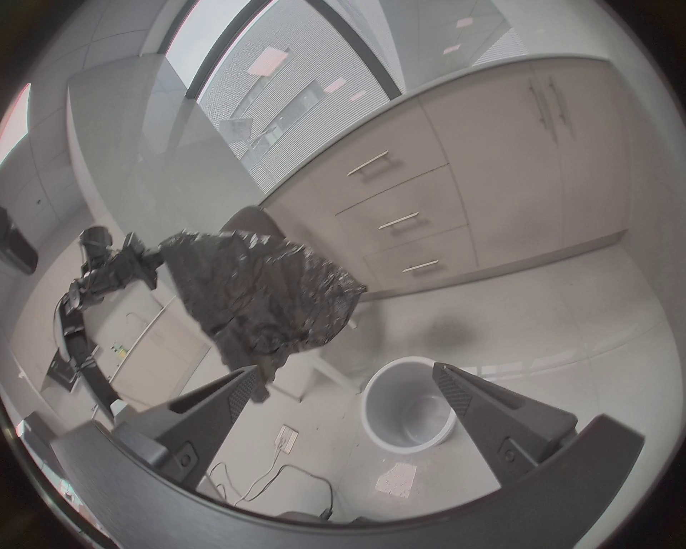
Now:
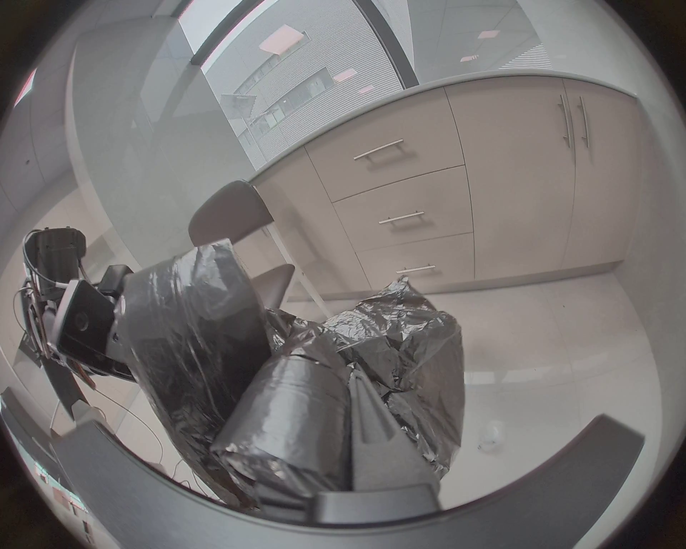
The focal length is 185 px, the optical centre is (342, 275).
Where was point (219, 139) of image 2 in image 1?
[225, 166]
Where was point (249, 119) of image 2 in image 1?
[250, 141]
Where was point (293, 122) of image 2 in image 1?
[291, 143]
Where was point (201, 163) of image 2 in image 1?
[213, 191]
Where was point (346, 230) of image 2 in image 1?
[351, 238]
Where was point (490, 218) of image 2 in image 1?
[482, 209]
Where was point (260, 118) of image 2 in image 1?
[260, 138]
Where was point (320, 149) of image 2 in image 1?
[317, 169]
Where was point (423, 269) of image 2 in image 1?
[427, 265]
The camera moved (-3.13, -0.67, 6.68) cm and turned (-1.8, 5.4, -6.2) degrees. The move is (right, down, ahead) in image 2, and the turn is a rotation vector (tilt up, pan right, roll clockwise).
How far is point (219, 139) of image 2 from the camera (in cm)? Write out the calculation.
Same point in image 1: (225, 166)
Lens distortion: too large to triangulate
Depth by eye ≈ 96.7 cm
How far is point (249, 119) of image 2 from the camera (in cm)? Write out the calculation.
Same point in image 1: (250, 141)
Lens distortion: too large to triangulate
Depth by eye ≈ 92.0 cm
